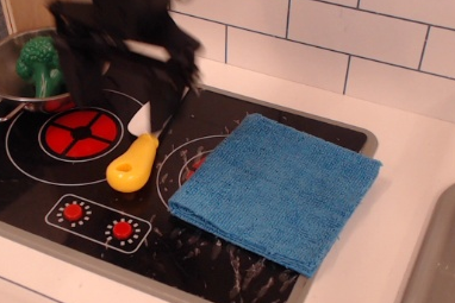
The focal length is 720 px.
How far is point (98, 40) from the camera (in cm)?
44.0
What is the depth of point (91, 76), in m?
0.471
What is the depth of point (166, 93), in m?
0.422
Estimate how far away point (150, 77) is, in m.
0.420
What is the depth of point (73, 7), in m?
0.432
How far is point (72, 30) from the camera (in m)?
0.439
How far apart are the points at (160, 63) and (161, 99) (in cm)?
2.1
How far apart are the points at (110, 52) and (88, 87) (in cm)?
4.5
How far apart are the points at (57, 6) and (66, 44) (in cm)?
2.3
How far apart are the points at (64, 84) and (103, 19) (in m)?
0.063
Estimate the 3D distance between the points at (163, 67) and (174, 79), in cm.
0.9
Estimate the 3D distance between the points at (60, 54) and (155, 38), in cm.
6.7
